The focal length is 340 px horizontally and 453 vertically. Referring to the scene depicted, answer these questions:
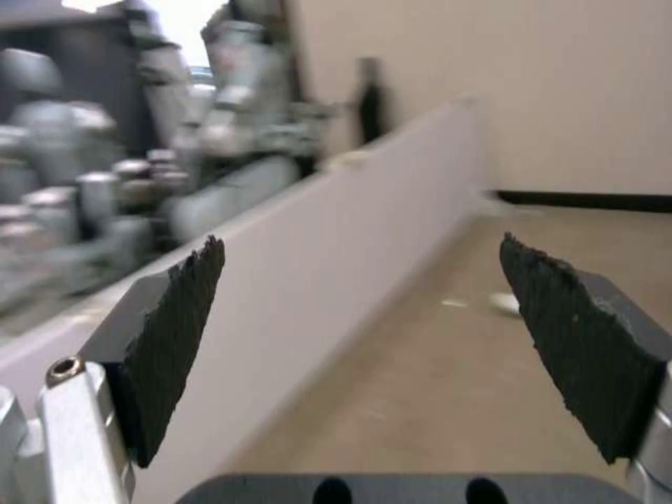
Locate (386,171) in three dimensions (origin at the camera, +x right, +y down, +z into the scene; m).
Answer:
(0.162, -0.200, 1.136)

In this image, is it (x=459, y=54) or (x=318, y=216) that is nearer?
(x=318, y=216)

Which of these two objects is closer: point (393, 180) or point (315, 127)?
point (393, 180)

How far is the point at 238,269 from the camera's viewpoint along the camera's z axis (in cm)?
80.7

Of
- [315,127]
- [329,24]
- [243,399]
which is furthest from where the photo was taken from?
[329,24]

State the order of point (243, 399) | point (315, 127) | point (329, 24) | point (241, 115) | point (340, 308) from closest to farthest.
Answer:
1. point (243, 399)
2. point (340, 308)
3. point (241, 115)
4. point (315, 127)
5. point (329, 24)

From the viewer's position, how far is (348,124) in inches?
84.98

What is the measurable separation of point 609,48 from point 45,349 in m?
1.695

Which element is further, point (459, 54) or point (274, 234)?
point (459, 54)

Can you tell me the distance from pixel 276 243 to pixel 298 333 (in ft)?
0.668

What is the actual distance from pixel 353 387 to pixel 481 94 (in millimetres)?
1172

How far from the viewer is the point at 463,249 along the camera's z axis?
1.363 meters

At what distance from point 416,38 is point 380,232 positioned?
93.6 cm

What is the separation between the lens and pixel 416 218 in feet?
4.180

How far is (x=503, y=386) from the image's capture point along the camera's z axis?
0.821 m

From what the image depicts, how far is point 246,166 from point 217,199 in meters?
0.175

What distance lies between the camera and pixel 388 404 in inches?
33.87

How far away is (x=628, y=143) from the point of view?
1.210m

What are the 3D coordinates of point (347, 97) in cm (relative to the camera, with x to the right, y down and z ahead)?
(6.2, -71.4, 209.8)

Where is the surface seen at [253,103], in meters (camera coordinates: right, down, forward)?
(-0.323, -0.430, 1.310)

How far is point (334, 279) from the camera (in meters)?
1.015

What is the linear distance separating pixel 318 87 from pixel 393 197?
1.314 m

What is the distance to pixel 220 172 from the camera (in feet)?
4.418
